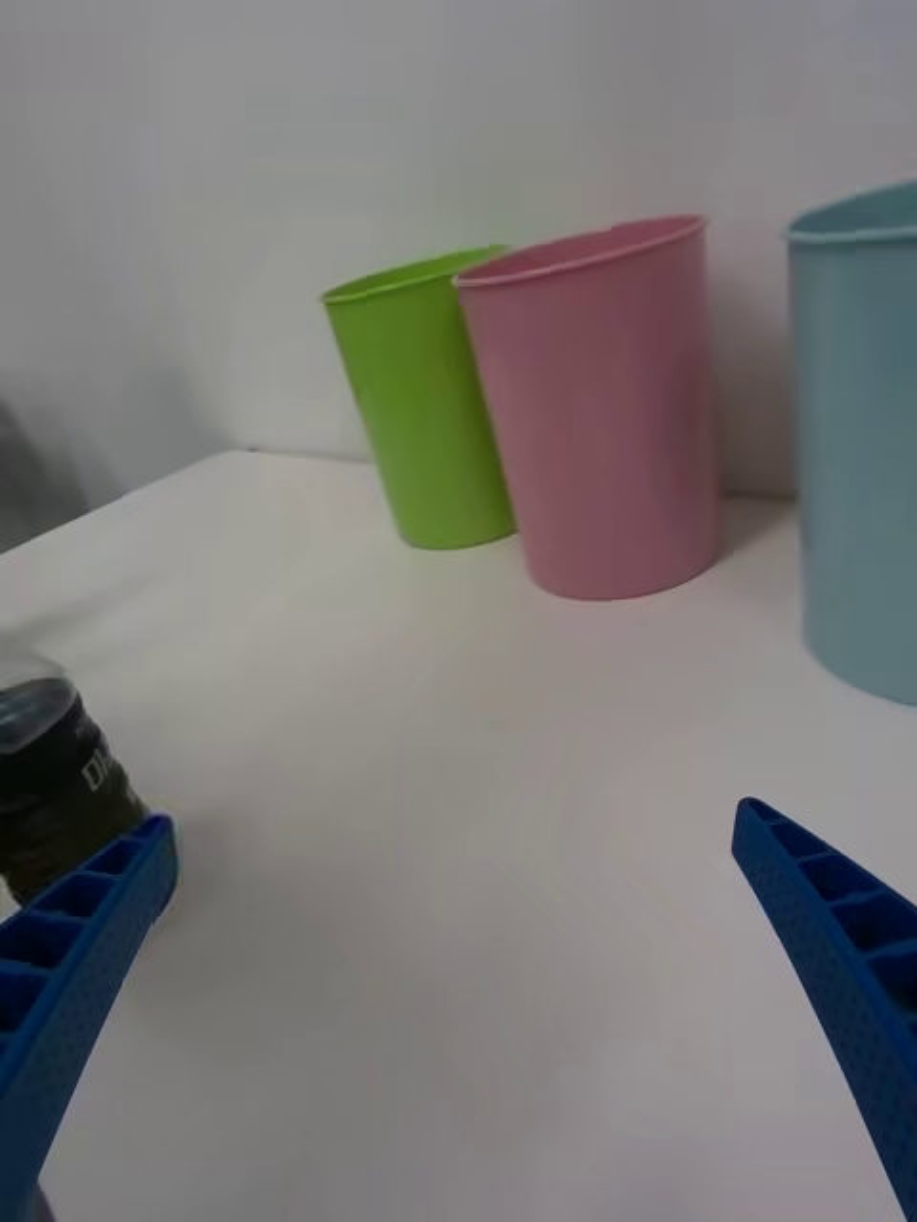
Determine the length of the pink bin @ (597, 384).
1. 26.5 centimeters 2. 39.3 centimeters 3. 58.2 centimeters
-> 1
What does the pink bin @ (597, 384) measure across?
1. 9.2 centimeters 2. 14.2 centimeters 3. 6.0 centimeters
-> 2
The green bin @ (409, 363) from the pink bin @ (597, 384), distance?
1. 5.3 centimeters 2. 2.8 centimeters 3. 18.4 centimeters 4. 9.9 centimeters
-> 3
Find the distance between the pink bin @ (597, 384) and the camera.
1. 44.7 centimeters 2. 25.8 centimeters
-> 1
